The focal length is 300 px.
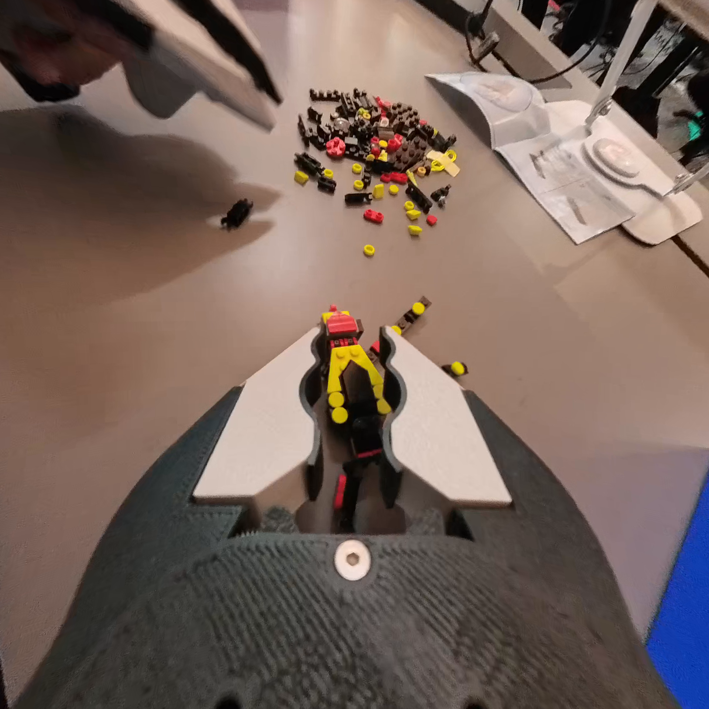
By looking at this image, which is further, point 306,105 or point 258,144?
point 306,105

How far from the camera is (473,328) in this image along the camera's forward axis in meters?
0.216

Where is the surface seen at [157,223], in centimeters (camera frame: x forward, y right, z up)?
(18.8, -12.4, 8.2)

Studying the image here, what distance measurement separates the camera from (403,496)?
0.074 m

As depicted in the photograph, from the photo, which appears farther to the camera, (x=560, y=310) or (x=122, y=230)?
(x=560, y=310)

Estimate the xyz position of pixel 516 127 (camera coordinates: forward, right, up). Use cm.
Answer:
(32.5, 17.6, 24.8)

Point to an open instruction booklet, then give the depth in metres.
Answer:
(556,165), 0.327 metres

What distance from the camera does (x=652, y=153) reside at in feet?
1.336

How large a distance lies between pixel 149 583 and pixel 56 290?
0.179 meters

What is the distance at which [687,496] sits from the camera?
0.202m

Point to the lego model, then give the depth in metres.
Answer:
[353, 368], 0.156 metres

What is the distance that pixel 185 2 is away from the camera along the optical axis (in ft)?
0.526

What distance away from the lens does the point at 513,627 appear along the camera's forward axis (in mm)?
43

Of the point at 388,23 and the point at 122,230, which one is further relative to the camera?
the point at 388,23

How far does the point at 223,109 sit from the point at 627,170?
1.431 feet

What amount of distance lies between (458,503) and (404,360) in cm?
5.3

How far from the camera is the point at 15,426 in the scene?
13.1 cm

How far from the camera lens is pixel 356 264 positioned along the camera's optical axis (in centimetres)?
21.3

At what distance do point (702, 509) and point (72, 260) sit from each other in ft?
1.353
